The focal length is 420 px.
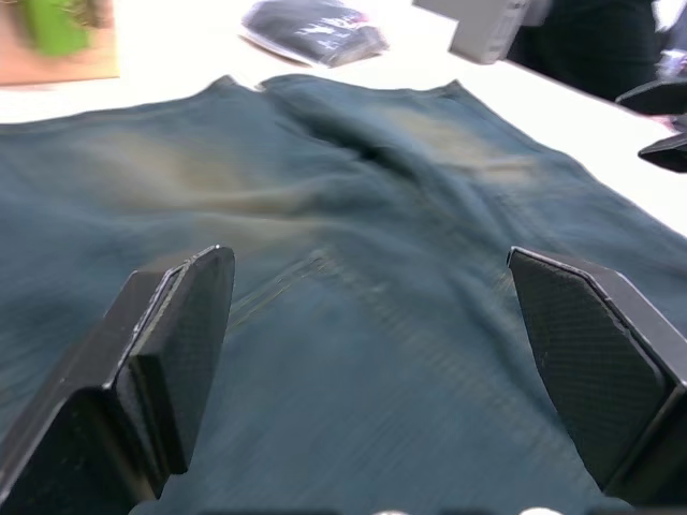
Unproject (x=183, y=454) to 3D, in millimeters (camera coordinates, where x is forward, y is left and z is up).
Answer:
(67, 25, -32)

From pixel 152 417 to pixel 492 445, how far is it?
141 mm

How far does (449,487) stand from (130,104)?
0.298 metres

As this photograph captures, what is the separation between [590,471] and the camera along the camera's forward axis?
0.070 metres

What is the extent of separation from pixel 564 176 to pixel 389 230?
0.205 meters

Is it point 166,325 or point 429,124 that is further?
point 429,124

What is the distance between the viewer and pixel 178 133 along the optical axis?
27.1cm

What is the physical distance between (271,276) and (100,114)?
0.576 ft

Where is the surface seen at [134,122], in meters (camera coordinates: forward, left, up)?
(0.273, 0.135, 0.087)

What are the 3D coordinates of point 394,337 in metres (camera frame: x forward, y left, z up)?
(0.190, -0.024, -0.037)

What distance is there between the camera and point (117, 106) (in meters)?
0.282

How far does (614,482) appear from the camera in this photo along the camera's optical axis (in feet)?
0.214

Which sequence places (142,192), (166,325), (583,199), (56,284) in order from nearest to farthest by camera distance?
(166,325) < (56,284) < (142,192) < (583,199)

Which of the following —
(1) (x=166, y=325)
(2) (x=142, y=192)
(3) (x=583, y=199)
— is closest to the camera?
(1) (x=166, y=325)

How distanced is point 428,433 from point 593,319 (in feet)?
0.354

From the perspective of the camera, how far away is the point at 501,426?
16.9 centimetres

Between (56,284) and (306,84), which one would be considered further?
(306,84)

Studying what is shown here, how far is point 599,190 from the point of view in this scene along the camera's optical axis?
35.0cm

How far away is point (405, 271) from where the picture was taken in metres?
0.220

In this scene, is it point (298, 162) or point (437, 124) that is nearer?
point (298, 162)

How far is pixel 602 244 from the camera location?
0.288 meters

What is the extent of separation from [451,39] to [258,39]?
1.021 ft

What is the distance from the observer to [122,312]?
0.212 ft
